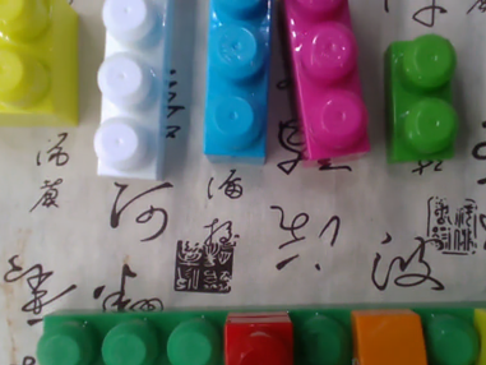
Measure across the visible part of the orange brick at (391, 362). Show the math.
Real size ≈ 3.3 cm
Edge pixels: (353, 364), (426, 362)
Size in pixels = √((426 − 353)² + (364 − 362)²) = 73 px
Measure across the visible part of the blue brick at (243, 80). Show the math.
Real size ≈ 3.0 cm
Edge pixels: (207, 79), (269, 82)
Size in pixels = √((269 − 207)² + (82 − 79)²) = 62 px
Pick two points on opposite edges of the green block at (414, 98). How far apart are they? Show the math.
Real size ≈ 3.3 cm
Edge pixels: (385, 99), (450, 97)
Size in pixels = √((450 − 385)² + (99 − 97)²) = 65 px
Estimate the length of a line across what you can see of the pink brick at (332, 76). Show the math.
Real size ≈ 3.0 cm
Edge pixels: (295, 82), (357, 73)
Size in pixels = √((357 − 295)² + (82 − 73)²) = 63 px
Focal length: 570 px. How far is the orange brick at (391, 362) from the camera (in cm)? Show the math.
Distance = focal length × real size / size in pixels = 570 × 3.3 / 73 = 25.8 cm
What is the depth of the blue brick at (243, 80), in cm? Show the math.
Distance = focal length × real size / size in pixels = 570 × 3.0 / 62 = 27.6 cm
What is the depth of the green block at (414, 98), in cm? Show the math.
Distance = focal length × real size / size in pixels = 570 × 3.3 / 65 = 28.9 cm
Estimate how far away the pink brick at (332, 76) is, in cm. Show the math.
Distance = focal length × real size / size in pixels = 570 × 3.0 / 63 = 27.1 cm
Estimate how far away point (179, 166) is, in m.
0.317
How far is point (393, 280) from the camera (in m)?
0.317
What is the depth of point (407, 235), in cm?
31.8
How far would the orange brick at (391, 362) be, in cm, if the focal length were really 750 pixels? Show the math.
Distance = focal length × real size / size in pixels = 750 × 3.3 / 73 = 33.9 cm
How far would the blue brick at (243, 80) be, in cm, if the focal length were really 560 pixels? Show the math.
Distance = focal length × real size / size in pixels = 560 × 3.0 / 62 = 27.1 cm
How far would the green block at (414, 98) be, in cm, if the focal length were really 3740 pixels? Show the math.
Distance = focal length × real size / size in pixels = 3740 × 3.3 / 65 = 189.9 cm
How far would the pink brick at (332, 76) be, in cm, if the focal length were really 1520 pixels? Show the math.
Distance = focal length × real size / size in pixels = 1520 × 3.0 / 63 = 72.4 cm
